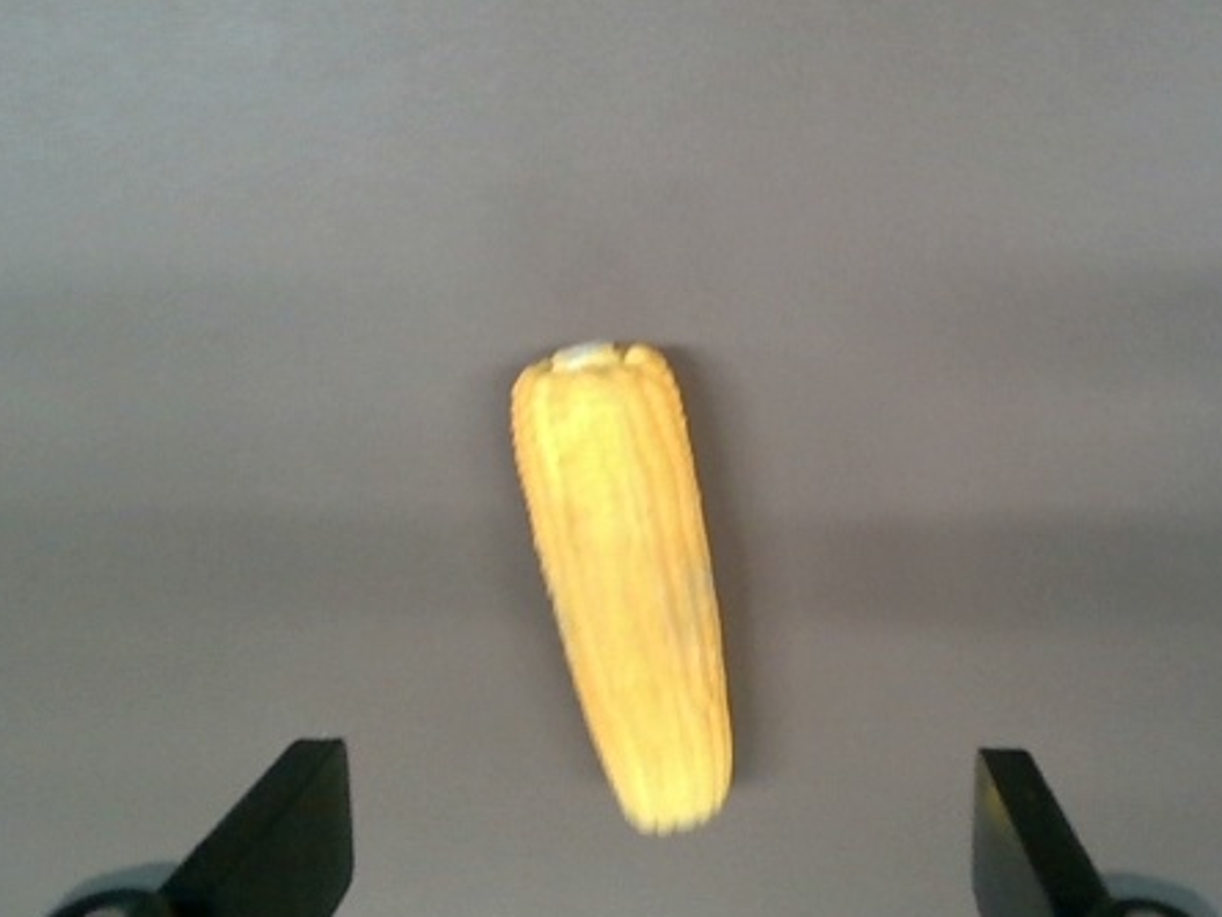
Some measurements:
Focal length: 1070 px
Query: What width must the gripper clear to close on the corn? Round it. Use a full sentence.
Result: The real-world width of the corn is close to 5 cm.
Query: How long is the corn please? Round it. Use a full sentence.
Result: Tip to tip, the corn measures about 16 cm.
